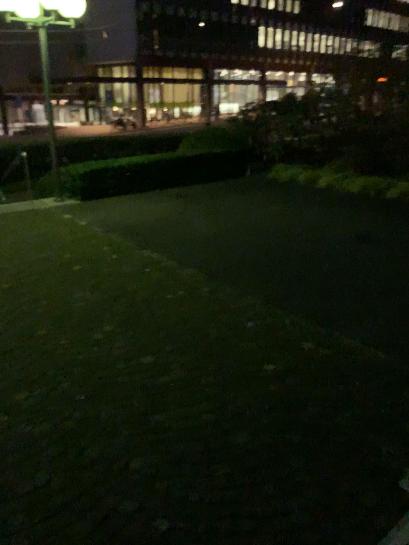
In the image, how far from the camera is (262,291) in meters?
4.84

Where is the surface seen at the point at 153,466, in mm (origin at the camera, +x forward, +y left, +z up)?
(2525, 278, -1104)

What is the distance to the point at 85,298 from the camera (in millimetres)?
4621

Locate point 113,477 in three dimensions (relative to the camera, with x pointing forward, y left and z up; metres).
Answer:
(2.46, 0.49, -1.13)

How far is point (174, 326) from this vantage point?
409 centimetres

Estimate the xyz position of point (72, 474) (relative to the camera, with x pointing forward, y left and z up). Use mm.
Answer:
(2488, 714, -1134)

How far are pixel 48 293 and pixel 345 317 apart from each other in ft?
9.75

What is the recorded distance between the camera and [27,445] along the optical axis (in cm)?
270

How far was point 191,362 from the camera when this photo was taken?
139 inches

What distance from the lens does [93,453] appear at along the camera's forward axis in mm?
2625

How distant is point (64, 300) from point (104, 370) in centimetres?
142

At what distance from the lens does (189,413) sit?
2.94m

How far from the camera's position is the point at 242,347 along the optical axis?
3.74 m

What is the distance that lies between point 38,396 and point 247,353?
1577mm

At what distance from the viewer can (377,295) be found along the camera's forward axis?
4.68 metres

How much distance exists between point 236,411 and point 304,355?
914 millimetres
